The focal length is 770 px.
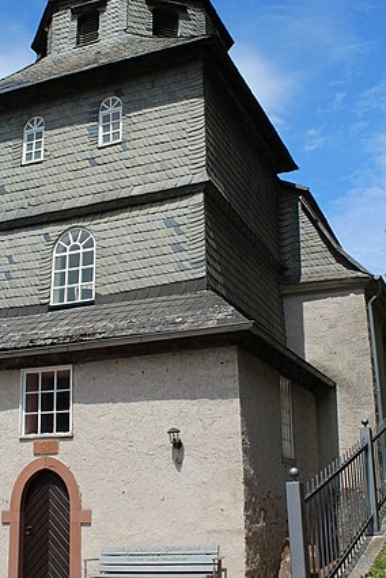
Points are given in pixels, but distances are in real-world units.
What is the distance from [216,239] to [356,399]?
17.2ft

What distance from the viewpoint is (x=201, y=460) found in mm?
12341

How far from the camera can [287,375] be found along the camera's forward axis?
15.5 meters

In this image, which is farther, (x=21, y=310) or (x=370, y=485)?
(x=21, y=310)

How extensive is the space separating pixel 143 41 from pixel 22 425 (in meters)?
9.02

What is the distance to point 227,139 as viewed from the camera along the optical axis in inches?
663

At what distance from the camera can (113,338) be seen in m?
13.1

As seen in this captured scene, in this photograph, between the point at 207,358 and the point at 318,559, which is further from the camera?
the point at 207,358

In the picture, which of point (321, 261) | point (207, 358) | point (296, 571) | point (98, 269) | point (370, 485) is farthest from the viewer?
point (321, 261)

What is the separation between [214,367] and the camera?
1267cm

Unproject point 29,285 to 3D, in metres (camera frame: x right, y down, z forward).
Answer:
(-3.40, -0.07, 15.91)

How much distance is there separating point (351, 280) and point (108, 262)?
19.7ft

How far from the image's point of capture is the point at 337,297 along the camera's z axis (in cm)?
1830

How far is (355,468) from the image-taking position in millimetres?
9327

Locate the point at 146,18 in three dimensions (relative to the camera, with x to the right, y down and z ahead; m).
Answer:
(-1.15, -6.64, 18.73)

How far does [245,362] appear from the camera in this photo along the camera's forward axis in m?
12.9

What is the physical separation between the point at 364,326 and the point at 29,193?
26.7 ft

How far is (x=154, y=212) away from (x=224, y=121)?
3.08m

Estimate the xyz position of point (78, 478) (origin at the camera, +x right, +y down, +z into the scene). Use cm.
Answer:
(-194, 320, 1307)

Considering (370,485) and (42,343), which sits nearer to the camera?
(370,485)

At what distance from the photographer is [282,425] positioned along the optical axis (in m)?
14.9

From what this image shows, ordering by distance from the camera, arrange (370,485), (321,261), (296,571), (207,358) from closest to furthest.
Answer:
(296,571) → (370,485) → (207,358) → (321,261)

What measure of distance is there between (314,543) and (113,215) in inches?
373
